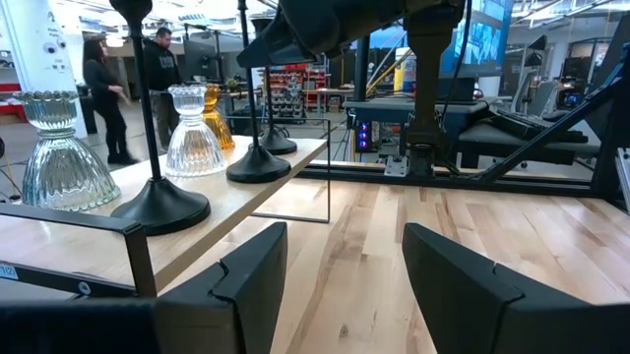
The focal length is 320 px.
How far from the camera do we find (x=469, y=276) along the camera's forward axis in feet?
0.223

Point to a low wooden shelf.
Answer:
(246, 201)

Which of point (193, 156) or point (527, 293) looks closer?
point (527, 293)

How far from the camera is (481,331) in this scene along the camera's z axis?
0.211 ft

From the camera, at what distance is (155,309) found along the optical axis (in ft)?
0.117

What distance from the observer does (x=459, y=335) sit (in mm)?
73

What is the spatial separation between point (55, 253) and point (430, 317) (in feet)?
0.673

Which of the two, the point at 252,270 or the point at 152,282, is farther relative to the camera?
the point at 152,282

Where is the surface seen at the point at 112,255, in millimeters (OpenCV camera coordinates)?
(-113, 42, 175)

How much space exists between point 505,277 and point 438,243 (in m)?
0.022

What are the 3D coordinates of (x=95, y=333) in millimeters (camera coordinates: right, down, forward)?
(-25, 17, 36)

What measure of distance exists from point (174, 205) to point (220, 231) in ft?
0.136

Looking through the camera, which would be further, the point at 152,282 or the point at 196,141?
the point at 196,141

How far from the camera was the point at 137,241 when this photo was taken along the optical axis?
0.557ft

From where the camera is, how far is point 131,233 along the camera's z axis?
167 millimetres

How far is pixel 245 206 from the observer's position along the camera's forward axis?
0.936 feet

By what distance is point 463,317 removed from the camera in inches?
2.78

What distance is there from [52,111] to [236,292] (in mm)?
284
